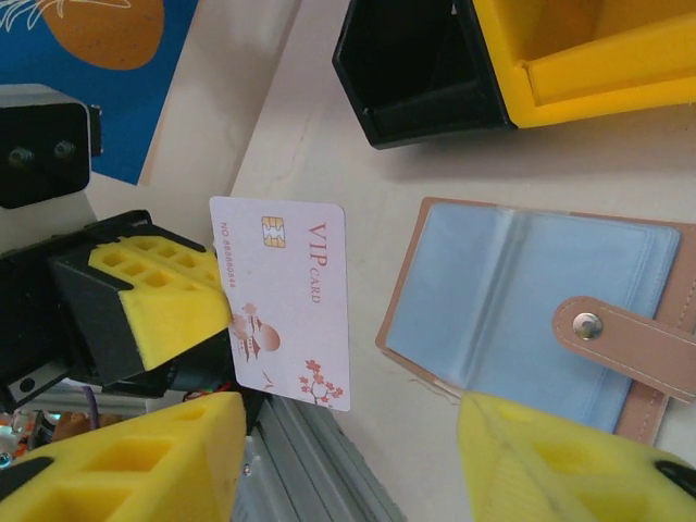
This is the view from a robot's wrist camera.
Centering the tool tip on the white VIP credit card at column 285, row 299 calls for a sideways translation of 25 millimeters left.
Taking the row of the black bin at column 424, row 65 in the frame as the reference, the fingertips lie below it.
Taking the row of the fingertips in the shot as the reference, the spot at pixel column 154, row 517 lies below it.
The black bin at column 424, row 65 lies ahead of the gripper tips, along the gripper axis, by 273 millimeters.
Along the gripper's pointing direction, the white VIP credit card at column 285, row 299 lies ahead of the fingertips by 69 millimeters.
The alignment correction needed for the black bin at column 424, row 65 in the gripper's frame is 53 millimeters right and 60 millimeters up.
